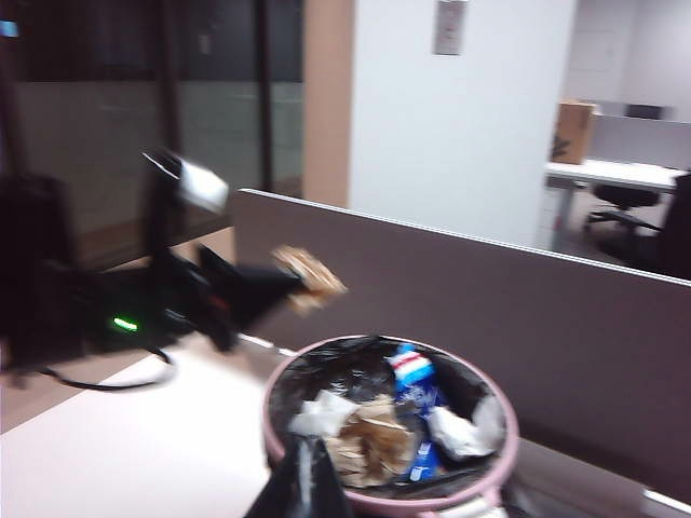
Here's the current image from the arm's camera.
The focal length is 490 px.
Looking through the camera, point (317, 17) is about 2.25 m away.
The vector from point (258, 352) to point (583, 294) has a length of 0.65 m.
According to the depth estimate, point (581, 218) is 4.25 m from the camera.
